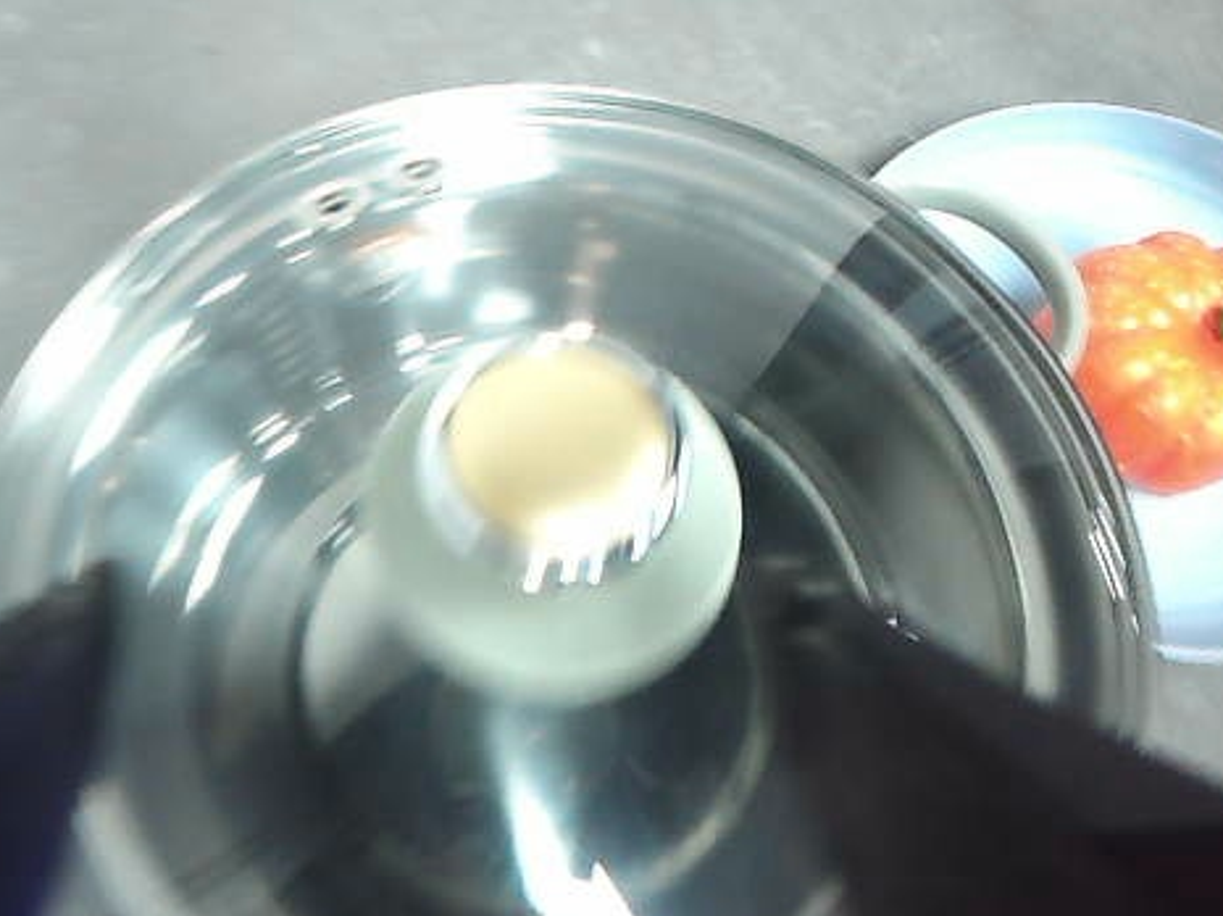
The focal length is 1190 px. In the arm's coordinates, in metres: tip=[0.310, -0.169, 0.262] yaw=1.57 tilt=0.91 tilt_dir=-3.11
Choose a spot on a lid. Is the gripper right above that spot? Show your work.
Lid: pixel (435, 427)
Spot straight below the gripper: (484, 866)
Error right in the picture ~ -0.004 m
Error up in the picture ~ 0.051 m
Picture right, in the arm's axes = (cos(yaw), sin(yaw)) = (cos(1.57), sin(1.57)) = (0.001, 1.000)
Picture up, in the arm's axes = (-sin(yaw), cos(yaw)) = (-1.000, 0.001)
Move = error right * picture right + error up * picture up = -0.004 * (0.001, 1.000) + 0.051 * (-1.000, 0.001) = (-0.051, -0.004) m
New position = tip + move = (0.310, -0.169) + (-0.051, -0.004) = (0.259, -0.173) m
Length of the move = sqrt((-0.051)**2 + (-0.004)**2) = 0.051 m
Lined up (within 0.02 m)? 0.051 >= 0.02, so no
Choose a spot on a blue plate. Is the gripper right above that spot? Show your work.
Blue plate: pixel (1100, 172)
Spot straight below the gripper: (484, 866)
Error right in the picture ~ 0.239 m
Error up in the picture ~ 0.249 m
Picture right, in the arm's axes = (cos(yaw), sin(yaw)) = (cos(1.57), sin(1.57)) = (0.001, 1.000)
Picture up, in the arm's axes = (-sin(yaw), cos(yaw)) = (-1.000, 0.001)
Move = error right * picture right + error up * picture up = 0.239 * (0.001, 1.000) + 0.249 * (-1.000, 0.001) = (-0.249, 0.239) m
New position = tip + move = (0.310, -0.169) + (-0.249, 0.239) = (0.061, 0.070) m
Length of the move = sqrt((-0.249)**2 + 0.239**2) = 0.345 m
Lined up (within 0.02 m)? 0.345 >= 0.02, so no
